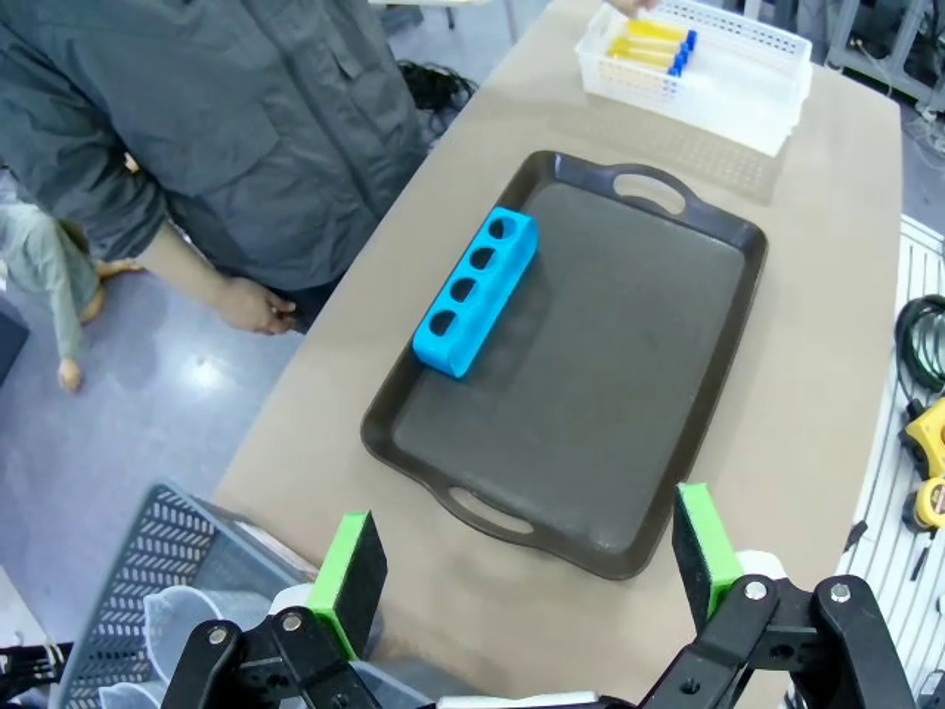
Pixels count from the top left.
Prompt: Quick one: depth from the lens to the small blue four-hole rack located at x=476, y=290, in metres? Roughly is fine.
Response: 0.49

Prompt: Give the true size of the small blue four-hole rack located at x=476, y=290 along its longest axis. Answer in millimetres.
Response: 174

